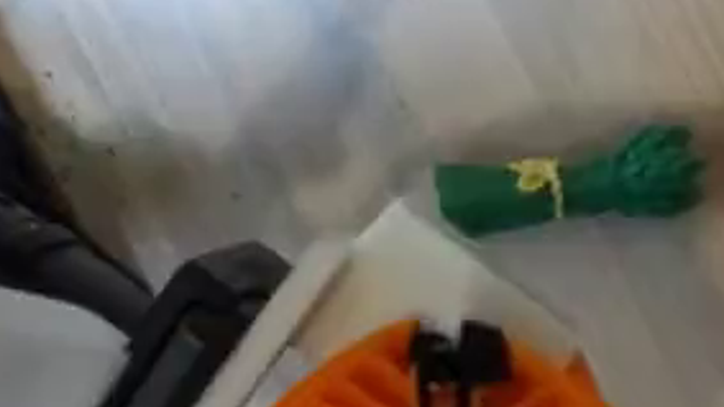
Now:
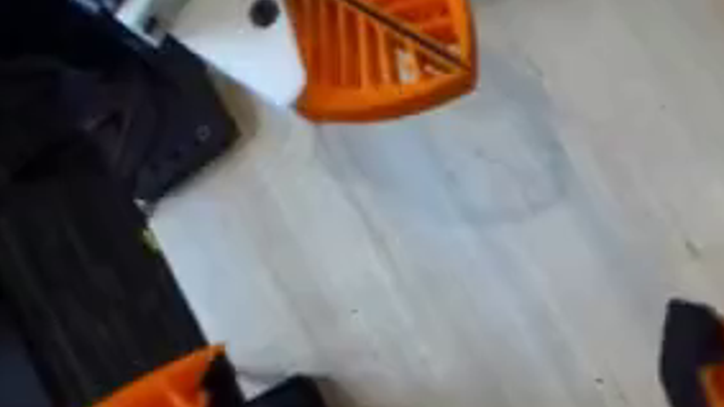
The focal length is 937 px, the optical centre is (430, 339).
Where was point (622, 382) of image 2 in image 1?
out of view
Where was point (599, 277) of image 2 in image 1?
out of view
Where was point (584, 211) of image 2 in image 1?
out of view
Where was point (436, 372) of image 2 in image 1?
out of view
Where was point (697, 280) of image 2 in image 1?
out of view
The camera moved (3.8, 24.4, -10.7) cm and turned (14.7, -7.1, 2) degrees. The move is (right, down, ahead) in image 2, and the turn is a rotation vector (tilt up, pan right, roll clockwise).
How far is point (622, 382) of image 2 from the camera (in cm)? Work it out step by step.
Match in image 1: out of view, so can't triangulate
Depth by eye: about 45.9 cm
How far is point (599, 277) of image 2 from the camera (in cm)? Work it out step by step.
Match in image 1: out of view, so can't triangulate
Depth by eye: about 46.7 cm
